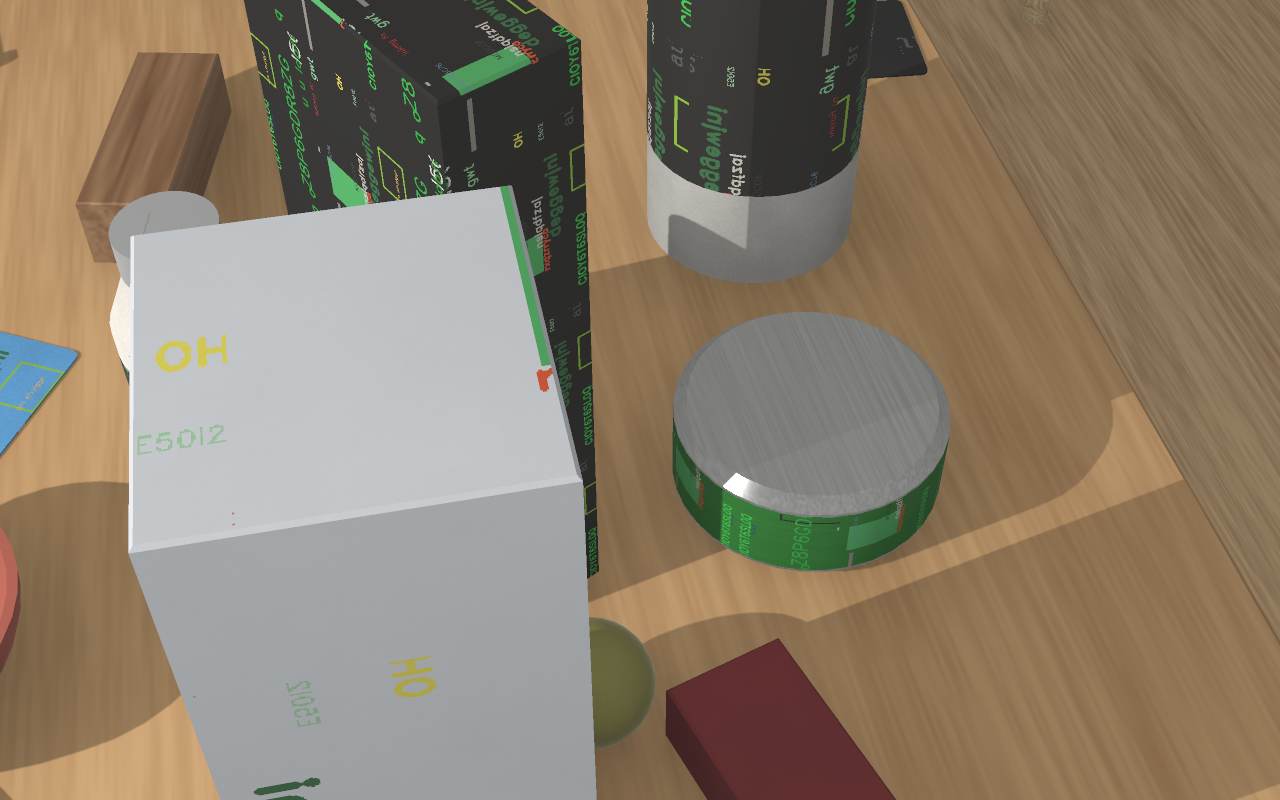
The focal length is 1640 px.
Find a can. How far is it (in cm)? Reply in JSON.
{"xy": [809, 440], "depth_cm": 49.1}
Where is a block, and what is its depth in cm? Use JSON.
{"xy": [155, 139], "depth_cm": 60.1}
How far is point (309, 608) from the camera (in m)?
0.264
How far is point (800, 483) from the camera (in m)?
0.479
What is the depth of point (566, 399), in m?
0.436
